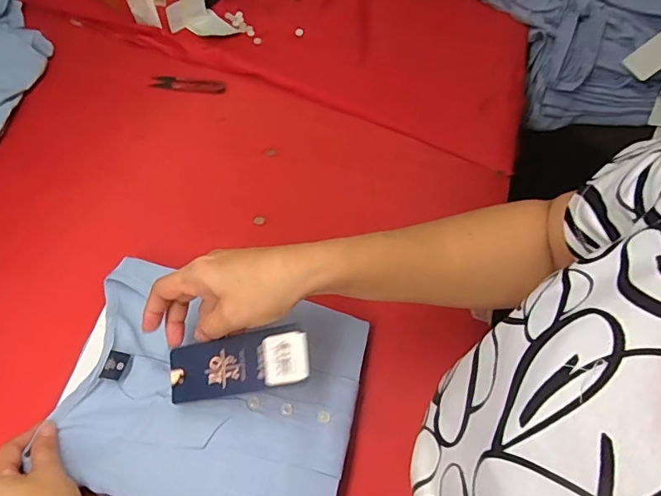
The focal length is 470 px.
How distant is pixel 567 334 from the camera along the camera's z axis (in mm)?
242

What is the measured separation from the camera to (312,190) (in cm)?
54.2

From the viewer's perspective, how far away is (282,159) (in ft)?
1.87

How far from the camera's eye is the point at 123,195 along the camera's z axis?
1.689 feet

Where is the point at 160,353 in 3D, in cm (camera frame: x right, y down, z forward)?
(-15.0, 9.3, 39.8)

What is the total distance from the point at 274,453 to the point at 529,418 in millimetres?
204

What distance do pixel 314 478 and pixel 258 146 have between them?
38.2 centimetres

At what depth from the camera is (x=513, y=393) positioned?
0.856 ft

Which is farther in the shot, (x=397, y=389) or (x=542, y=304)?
(x=397, y=389)

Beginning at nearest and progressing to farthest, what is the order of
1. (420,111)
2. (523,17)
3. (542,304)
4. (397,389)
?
1. (542,304)
2. (397,389)
3. (420,111)
4. (523,17)

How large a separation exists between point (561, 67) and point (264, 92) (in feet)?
1.48

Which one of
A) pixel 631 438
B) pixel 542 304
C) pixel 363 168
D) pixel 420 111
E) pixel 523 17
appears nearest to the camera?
pixel 631 438

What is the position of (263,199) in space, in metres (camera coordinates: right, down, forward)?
(-0.077, -0.055, 0.530)

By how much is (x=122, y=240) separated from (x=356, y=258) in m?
0.30

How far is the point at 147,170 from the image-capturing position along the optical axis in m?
0.54

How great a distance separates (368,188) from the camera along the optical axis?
55.0cm

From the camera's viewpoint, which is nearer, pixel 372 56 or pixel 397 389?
pixel 397 389

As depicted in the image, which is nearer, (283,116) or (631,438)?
(631,438)

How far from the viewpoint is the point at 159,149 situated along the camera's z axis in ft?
1.82

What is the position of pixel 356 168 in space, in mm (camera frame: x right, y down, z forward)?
(29, -93, 562)

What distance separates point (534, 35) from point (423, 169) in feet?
1.04

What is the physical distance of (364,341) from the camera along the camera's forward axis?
44.3 centimetres

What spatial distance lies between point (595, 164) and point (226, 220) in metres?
0.62
